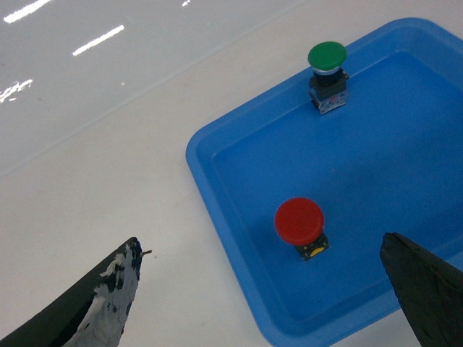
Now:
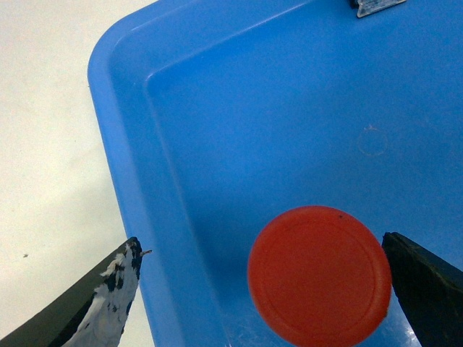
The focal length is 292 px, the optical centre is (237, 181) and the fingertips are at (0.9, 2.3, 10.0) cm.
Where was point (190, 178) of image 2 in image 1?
[242, 205]
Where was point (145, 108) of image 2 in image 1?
[214, 171]
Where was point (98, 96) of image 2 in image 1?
[192, 167]
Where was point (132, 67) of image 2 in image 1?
[205, 151]
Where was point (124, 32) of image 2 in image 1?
[202, 134]
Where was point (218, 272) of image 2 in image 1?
[265, 254]
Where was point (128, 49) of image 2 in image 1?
[204, 143]
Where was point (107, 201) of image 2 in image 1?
[200, 223]
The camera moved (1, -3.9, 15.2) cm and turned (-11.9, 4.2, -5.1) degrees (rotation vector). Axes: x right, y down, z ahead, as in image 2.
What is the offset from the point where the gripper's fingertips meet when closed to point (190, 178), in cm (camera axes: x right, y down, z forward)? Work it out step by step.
Match in image 1: (242, 205)
Lens distortion: small
With the camera's turn undone = (242, 205) rotated by (11.9, -4.2, 5.1) degrees = (221, 144)
Disparity in y = 144 - 178 = -34 px
Pixels from centre = 144 - 181 = -37 px
Depth = (focal length · move down - pixels from centre · move ahead) / disparity = (292 · (-3.9) - (-37) · 15.2) / (-34) = (-1138.8 - (-562.4)) / (-34) = -576.4 / (-34) = 17.0 cm
Right of the camera = (x - centre x) · depth / focal length = (190 - 237) · 17.0 / 292 = -2.7 cm
Down from the camera = (y - centre y) · depth / focal length = (178 - 181) · 17.0 / 292 = -0.2 cm
From the fingertips = (right, down, depth) - fingertips = (-2.7, -0.2, 17.0) - (0.9, 2.3, 10.0) = (-3.6, -2.5, 7.0) cm
Would closing now pinch that exact spot? no
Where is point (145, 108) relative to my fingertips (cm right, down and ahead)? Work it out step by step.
Match in image 1: (214, 171)
Lens distortion: small
With the camera's turn undone = (214, 171) rotated by (11.9, -4.2, 5.1) degrees = (195, 106)
Disparity in x = 195 - 145 = 50 px
Pixels from centre = 195 - 237 = -42 px
Depth = (focal length · move right - pixels from centre · move ahead) / disparity = (292 · 1 - (-42) · 15.2) / 50 = (292 - (-638.4)) / 50 = 930.4 / 50 = 18.6 cm
Right of the camera = (x - centre x) · depth / focal length = (145 - 237) · 18.6 / 292 = -5.9 cm
Down from the camera = (y - centre y) · depth / focal length = (108 - 181) · 18.6 / 292 = -4.7 cm
From the fingertips = (right, down, depth) - fingertips = (-5.9, -4.7, 18.6) - (0.9, 2.3, 10.0) = (-6.8, -7.0, 8.6) cm
Would closing now pinch that exact spot? no
